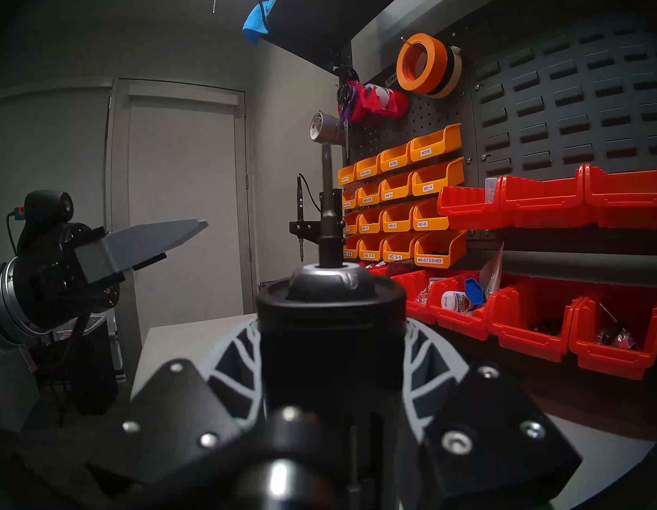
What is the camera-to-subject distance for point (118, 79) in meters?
1.686

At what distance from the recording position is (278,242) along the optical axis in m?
1.865

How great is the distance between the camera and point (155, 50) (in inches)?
70.59

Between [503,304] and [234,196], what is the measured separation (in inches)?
88.58

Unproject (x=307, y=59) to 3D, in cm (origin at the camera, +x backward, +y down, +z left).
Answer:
(-83.8, -66.9, 7.4)

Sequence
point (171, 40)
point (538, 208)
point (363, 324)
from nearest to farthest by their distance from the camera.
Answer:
1. point (363, 324)
2. point (538, 208)
3. point (171, 40)

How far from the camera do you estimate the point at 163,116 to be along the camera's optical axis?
1927mm

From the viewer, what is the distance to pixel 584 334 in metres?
0.248

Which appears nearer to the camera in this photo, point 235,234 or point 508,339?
point 508,339

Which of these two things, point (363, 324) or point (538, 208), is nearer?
point (363, 324)

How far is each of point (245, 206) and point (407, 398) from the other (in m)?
2.389

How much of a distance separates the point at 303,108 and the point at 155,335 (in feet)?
4.264

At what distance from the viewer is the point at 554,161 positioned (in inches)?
15.18

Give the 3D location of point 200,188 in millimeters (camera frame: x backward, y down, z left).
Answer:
(-2112, -540, 1052)

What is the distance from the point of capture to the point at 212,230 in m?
2.175

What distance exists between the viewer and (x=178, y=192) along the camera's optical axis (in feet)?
6.650

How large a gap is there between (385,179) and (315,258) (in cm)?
78.9

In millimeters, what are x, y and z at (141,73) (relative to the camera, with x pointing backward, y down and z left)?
(-1767, -1434, 1501)

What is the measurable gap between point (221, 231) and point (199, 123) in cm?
91.8

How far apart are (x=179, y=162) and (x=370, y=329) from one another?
2.404 m

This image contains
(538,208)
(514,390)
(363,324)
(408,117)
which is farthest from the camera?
(408,117)

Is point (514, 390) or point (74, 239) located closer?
point (514, 390)

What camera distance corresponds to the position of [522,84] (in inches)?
15.95
